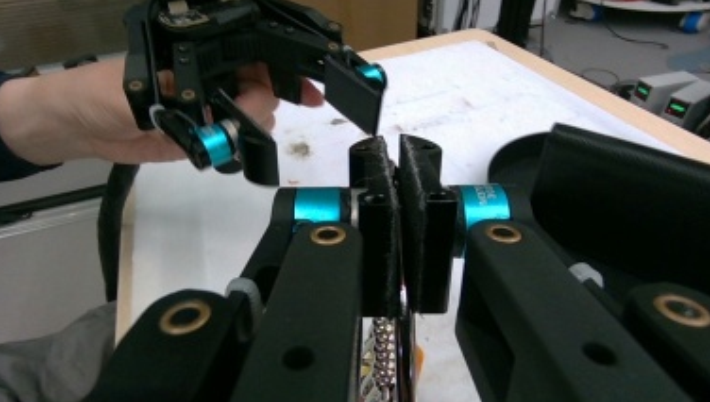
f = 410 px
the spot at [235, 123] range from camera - 0.164 m
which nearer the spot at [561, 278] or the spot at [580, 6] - The spot at [561, 278]
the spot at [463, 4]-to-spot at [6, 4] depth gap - 0.303 m
